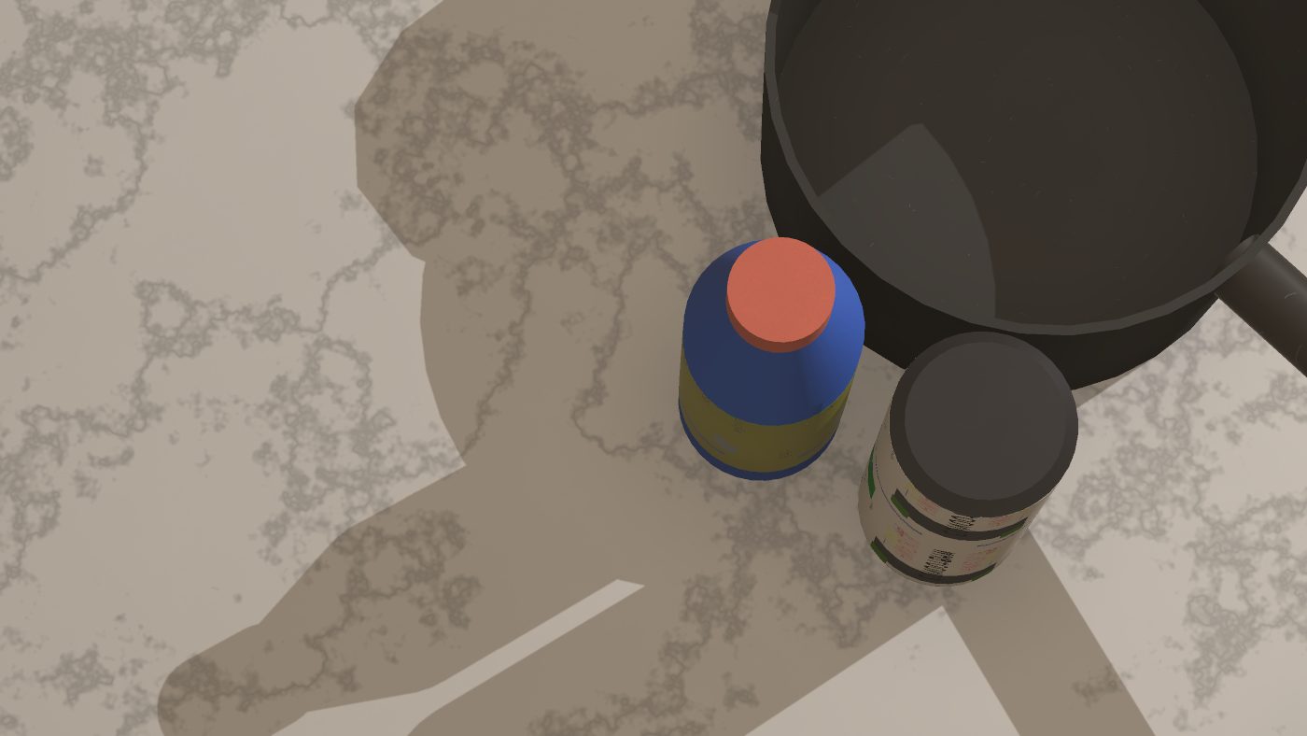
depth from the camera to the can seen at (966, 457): 905 mm
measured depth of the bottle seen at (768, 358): 920 mm
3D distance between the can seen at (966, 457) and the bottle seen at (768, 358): 63 mm
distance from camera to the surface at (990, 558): 987 mm
